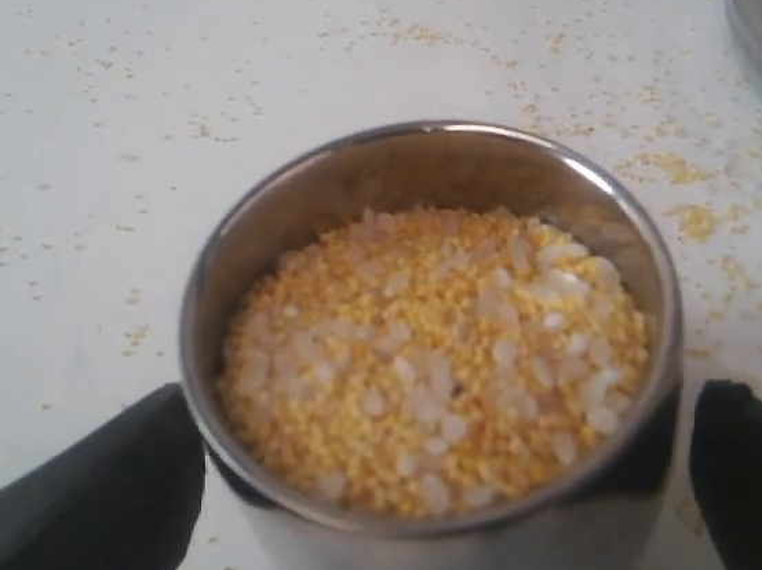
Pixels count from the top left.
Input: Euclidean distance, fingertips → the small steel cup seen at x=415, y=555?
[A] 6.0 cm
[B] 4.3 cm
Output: B
